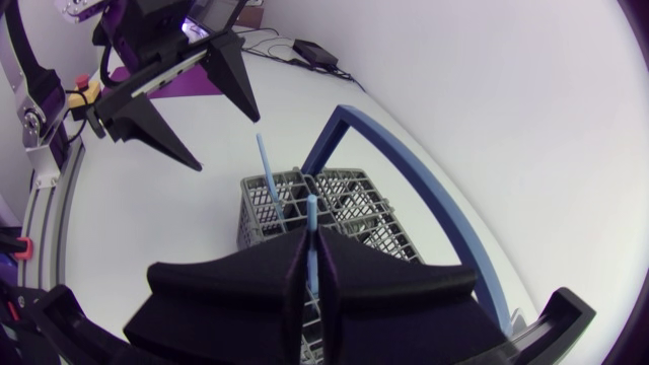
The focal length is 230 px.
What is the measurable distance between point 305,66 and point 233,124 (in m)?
0.530

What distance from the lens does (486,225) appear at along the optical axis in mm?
525

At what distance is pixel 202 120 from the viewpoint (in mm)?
429

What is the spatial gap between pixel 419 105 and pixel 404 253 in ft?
2.037

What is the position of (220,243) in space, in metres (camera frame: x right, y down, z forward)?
(-0.122, 0.094, 0.269)

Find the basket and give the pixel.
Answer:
[349,203]

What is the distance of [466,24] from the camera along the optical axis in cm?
47.3

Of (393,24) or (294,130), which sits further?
(393,24)

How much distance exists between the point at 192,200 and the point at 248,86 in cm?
19.9

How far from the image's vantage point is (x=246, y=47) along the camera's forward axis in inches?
33.65

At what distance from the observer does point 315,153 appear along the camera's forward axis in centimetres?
21.5

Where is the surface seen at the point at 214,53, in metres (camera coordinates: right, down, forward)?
(-0.090, -0.105, 0.173)

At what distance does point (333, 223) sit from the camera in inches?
8.01

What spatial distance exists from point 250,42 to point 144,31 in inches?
38.41

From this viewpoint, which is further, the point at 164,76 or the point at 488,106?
the point at 488,106

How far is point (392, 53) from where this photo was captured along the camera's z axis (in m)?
0.737

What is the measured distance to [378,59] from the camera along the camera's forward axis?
80.0cm

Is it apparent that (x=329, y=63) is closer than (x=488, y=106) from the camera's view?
No
